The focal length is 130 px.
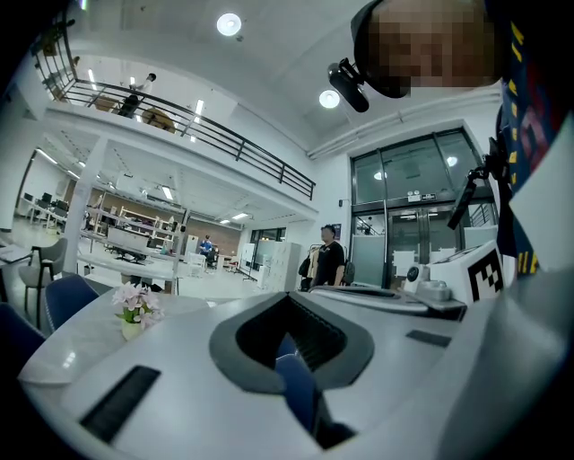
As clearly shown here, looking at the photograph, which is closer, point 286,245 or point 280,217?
point 286,245

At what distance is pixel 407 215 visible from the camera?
2560 mm

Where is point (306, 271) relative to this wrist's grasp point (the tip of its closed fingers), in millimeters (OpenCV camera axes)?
(483, 1068, 3213)

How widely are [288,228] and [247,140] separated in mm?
3295

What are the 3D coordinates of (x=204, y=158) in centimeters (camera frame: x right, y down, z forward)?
(-156.7, -130.7, 216.8)

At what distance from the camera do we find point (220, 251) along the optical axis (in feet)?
20.169

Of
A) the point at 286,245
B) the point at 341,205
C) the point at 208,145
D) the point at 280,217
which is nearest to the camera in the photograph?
the point at 208,145

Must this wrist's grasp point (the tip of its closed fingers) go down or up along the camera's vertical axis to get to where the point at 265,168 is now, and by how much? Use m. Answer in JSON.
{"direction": "up", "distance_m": 1.615}

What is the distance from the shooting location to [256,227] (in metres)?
6.519

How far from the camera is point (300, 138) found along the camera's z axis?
4.296 metres

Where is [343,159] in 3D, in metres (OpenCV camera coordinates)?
(1.834, -2.232, 3.977)

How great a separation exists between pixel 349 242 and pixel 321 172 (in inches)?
104.87

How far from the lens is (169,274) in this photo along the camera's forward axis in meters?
2.005

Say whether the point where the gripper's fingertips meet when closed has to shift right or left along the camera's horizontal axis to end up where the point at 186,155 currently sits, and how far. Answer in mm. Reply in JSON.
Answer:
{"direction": "left", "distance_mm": 1832}

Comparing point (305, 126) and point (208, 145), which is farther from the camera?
point (305, 126)

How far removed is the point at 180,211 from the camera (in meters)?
2.030

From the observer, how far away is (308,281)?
3236 mm

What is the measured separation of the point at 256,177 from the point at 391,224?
3.365 m

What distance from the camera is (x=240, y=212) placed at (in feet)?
16.413

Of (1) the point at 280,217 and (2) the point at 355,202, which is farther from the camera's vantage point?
(1) the point at 280,217

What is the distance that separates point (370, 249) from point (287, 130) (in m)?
4.411

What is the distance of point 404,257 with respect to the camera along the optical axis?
7.917 feet

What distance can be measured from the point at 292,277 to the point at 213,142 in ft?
13.821

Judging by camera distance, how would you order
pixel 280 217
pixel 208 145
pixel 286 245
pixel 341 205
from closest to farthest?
pixel 208 145
pixel 341 205
pixel 286 245
pixel 280 217

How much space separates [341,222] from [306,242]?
1.309m

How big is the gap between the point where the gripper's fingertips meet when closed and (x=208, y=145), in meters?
3.432

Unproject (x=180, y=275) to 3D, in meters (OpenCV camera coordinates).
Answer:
(-3.729, 1.678, 3.902)
